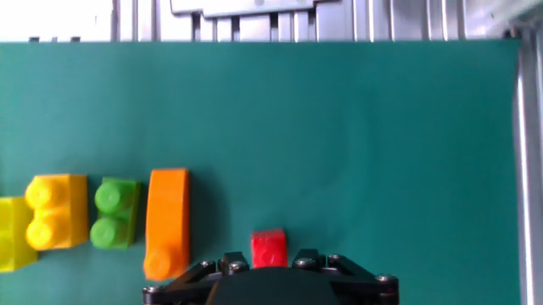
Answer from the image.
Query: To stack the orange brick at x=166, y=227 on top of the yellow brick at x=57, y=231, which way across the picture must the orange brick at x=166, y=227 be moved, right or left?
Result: left
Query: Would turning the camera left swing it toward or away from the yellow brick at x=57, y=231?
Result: toward
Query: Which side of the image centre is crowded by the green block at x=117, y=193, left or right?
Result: left
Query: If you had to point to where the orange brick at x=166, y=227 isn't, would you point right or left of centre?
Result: right
